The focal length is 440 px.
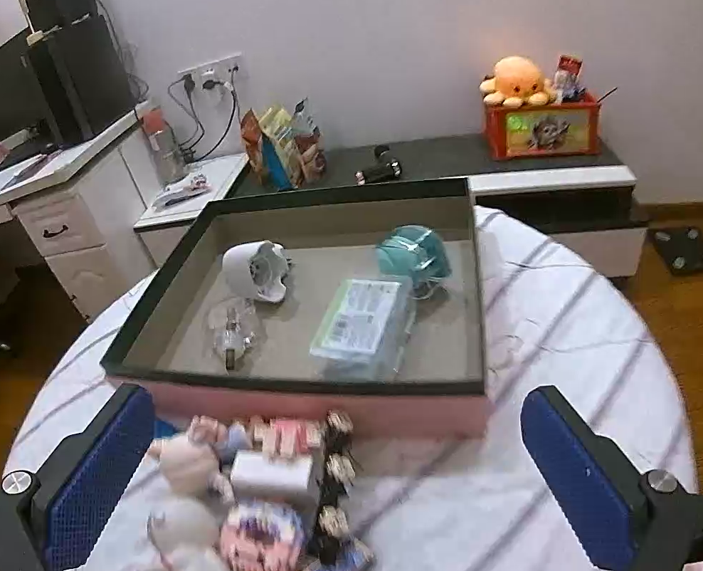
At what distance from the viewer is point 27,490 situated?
2.33 inches

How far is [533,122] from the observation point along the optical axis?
106.0cm

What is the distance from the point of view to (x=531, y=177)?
105.3cm

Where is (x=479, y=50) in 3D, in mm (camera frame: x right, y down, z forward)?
(390, -695, 1136)

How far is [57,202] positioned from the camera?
0.999m

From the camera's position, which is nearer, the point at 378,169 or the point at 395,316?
the point at 395,316

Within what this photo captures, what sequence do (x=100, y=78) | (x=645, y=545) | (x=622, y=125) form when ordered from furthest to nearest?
(x=622, y=125) > (x=100, y=78) > (x=645, y=545)

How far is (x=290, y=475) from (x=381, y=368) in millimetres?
96

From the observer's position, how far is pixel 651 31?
0.976 meters

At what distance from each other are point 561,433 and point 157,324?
351 mm

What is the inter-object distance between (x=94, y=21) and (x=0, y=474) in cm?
155.6

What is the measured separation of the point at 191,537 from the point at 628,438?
266 mm

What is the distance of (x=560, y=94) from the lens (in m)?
1.089

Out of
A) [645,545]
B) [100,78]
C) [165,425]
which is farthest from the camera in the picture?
[100,78]

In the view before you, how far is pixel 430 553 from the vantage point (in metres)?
0.208

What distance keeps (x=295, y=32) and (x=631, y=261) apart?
1217mm

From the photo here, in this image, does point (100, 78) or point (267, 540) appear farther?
point (100, 78)

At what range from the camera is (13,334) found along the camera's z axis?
1663mm

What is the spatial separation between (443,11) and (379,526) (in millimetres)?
1280

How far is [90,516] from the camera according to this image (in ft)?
0.229

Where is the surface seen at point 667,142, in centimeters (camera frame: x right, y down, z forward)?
(113.4, -49.0, 120.8)

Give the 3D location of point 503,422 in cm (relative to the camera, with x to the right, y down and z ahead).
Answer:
(9.8, 8.8, 26.1)
